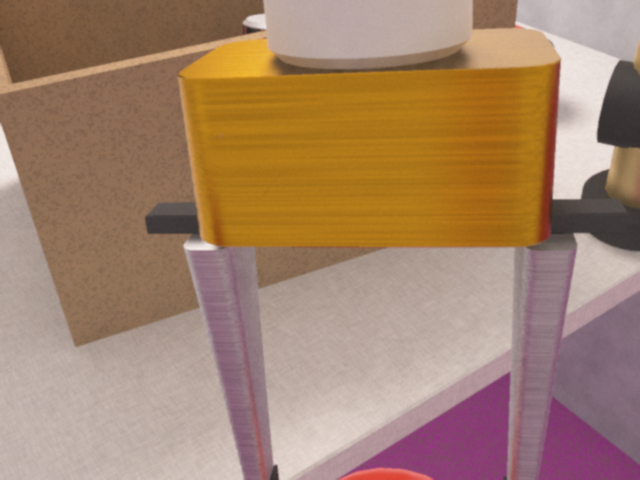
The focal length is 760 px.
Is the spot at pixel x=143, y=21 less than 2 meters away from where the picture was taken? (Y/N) Y
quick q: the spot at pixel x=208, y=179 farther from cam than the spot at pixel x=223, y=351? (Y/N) N
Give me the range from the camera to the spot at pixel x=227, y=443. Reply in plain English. It's 0.524 meters away.
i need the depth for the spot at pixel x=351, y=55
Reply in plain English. It's about 0.172 meters away.
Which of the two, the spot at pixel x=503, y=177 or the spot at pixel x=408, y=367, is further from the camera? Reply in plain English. The farther one is the spot at pixel x=408, y=367.
